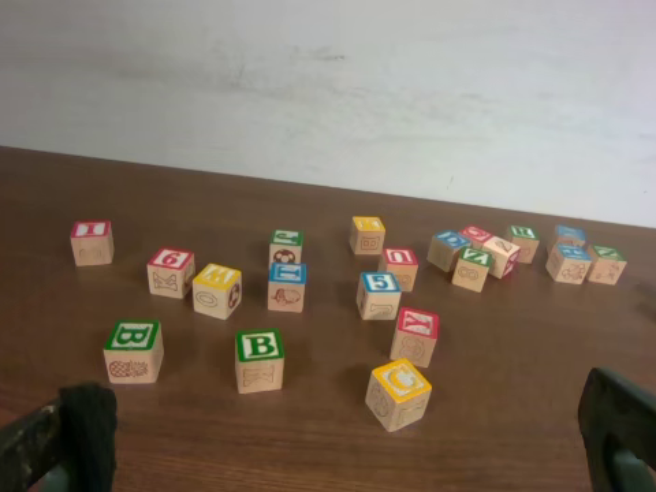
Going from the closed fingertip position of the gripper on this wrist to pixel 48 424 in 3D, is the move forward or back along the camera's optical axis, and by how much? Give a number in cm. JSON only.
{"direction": "back", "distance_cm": 2.1}

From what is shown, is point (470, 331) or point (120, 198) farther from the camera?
point (120, 198)

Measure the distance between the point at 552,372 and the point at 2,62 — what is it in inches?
28.10

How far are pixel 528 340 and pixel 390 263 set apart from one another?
13.7cm

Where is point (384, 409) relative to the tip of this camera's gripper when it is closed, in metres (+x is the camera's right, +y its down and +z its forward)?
(0.036, 0.072, 0.191)

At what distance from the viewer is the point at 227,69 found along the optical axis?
54.7 centimetres

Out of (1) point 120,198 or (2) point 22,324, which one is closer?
(2) point 22,324

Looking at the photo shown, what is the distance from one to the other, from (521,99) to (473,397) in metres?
0.391

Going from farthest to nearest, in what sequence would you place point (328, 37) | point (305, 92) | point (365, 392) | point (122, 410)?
point (305, 92) → point (328, 37) → point (365, 392) → point (122, 410)

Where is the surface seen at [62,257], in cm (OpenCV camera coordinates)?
(-24.8, 1.1, 41.5)

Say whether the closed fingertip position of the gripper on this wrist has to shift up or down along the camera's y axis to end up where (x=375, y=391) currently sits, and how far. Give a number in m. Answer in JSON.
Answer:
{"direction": "down", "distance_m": 0.063}

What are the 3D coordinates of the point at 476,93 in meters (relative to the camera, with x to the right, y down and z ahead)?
(0.183, -0.188, 0.544)

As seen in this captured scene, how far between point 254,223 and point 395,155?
0.706ft

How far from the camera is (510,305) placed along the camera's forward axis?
1.396ft

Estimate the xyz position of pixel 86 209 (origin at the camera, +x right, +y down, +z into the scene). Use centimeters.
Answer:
(-26.9, -4.0, 49.6)

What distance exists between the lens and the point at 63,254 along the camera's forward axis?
0.418 m

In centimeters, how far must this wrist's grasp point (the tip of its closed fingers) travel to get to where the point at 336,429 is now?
20.9

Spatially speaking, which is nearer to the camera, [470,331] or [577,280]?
[470,331]

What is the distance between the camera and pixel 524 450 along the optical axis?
28.7 centimetres

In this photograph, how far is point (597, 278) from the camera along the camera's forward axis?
0.472m

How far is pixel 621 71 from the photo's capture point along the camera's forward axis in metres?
0.520

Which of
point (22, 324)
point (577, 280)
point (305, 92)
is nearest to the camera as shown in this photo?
point (22, 324)

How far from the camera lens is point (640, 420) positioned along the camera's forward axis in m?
0.074

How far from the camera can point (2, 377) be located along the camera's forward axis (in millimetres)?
293

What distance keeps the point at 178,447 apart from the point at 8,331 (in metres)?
0.171

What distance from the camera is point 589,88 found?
531 millimetres

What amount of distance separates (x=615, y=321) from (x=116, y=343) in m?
0.434
